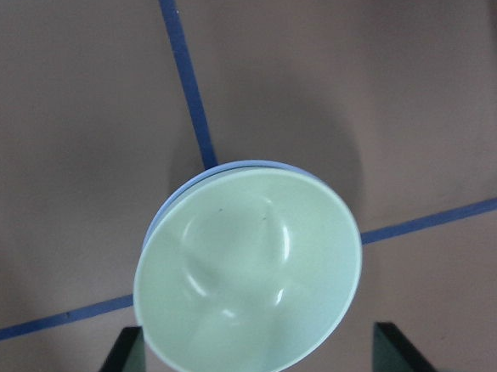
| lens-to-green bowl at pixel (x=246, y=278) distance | 29 cm |
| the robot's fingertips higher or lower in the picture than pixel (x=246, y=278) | lower |
